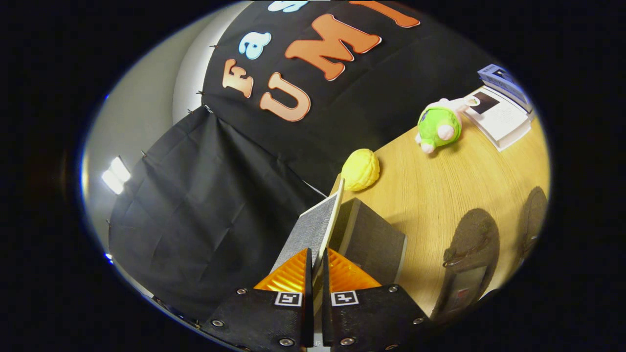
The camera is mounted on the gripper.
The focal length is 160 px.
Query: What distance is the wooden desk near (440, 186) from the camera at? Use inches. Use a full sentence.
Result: From the viewpoint of this photo, the wooden desk near (440, 186) is 11.2 in away.
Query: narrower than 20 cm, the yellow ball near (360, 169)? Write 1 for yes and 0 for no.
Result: 1
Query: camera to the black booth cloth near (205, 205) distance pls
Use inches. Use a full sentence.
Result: The z-distance from the camera to the black booth cloth near (205, 205) is 33.0 in.
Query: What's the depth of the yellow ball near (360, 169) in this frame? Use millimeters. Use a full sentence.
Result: The z-distance from the camera to the yellow ball near (360, 169) is 516 mm.
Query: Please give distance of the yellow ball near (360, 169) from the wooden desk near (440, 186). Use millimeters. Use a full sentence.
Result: The distance separating the yellow ball near (360, 169) and the wooden desk near (440, 186) is roughly 274 mm.
